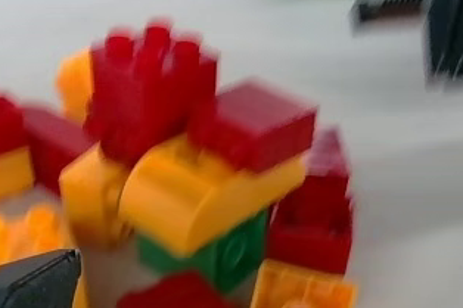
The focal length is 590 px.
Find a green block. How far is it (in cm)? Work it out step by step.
Position in the image: (226, 263)
Edge pixels: (152, 269), (263, 248)
Size in the image = sqrt((263 - 152)**2 + (269 - 248)**2) = 113 px
Real size ~ 4.3 cm
Depth = focal length * real size / size in the image = 590 * 4.3 / 113 = 22.5 cm
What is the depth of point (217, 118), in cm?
18.5
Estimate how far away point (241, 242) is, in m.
0.207
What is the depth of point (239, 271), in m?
0.219
